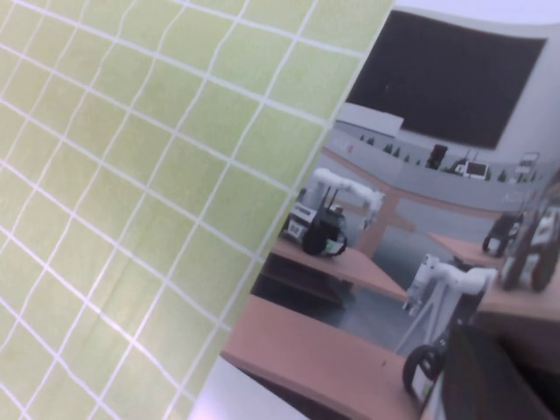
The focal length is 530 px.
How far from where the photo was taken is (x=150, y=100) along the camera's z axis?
0.332m

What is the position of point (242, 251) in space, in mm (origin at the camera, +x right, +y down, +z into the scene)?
(-19, 16, 286)

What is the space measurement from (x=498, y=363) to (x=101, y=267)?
0.274 metres

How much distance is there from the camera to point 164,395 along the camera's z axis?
0.288 meters

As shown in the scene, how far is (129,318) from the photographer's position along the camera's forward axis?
0.309 meters

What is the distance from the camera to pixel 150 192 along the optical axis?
0.321 meters

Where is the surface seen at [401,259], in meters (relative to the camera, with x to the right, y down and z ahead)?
(0.055, 0.017, 0.238)

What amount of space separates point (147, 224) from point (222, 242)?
2.15 inches

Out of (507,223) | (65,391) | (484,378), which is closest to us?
(484,378)

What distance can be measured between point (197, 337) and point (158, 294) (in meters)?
0.036

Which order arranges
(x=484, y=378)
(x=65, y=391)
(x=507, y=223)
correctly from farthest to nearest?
(x=65, y=391) > (x=507, y=223) > (x=484, y=378)

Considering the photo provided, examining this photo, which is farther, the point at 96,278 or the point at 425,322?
the point at 96,278

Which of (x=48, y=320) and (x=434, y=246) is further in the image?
(x=48, y=320)

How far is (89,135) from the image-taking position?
35.0cm

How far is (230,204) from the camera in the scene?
0.295m

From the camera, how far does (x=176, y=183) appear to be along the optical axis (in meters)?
0.314

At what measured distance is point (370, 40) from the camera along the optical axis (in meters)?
0.277

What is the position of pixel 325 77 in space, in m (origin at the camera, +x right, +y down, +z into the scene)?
(0.025, -0.077, 0.284)

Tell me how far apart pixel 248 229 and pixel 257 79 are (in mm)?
87

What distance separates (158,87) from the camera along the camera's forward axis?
1.086 feet

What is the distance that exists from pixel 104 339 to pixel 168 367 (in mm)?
49

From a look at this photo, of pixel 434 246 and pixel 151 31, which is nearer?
pixel 434 246
